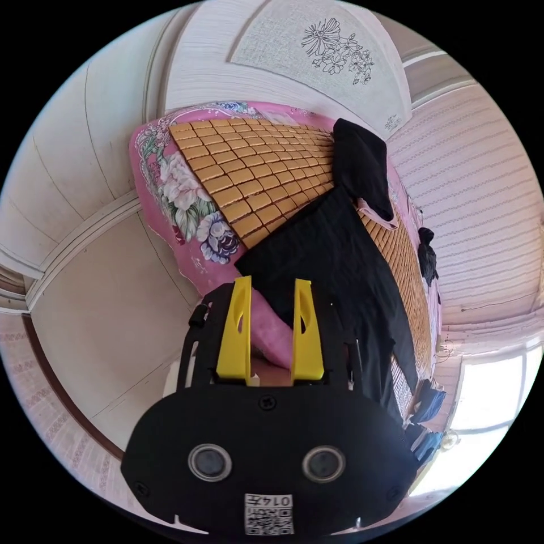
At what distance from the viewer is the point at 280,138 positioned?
0.850 feet

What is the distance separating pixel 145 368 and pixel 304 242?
0.69 metres

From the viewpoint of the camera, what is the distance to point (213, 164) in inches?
7.17

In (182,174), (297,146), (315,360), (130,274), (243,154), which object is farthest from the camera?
(130,274)

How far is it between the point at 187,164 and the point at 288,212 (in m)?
0.16

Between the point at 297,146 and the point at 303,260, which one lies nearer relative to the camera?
the point at 303,260

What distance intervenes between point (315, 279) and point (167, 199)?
0.24m

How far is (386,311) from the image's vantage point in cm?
29.9

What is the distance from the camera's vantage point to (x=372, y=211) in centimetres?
34.0

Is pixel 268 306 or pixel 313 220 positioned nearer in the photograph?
pixel 268 306

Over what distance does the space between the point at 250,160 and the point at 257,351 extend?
295mm

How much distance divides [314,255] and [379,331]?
0.711 ft

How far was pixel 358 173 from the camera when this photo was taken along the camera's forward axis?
0.31 metres

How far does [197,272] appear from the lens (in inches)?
9.58

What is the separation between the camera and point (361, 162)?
314 mm

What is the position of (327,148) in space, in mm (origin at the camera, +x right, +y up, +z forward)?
(154, 369, 354)

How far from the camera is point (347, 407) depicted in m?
0.04

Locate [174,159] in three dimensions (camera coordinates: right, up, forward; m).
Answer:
(-0.140, 0.165, 0.162)

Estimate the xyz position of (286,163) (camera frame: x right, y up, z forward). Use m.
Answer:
(0.024, 0.204, 0.244)

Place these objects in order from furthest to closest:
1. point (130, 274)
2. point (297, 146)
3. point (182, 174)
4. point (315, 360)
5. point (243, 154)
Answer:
point (130, 274), point (297, 146), point (243, 154), point (182, 174), point (315, 360)

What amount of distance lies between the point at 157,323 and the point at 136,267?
230 mm

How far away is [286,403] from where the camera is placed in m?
0.04

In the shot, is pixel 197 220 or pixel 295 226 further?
pixel 295 226
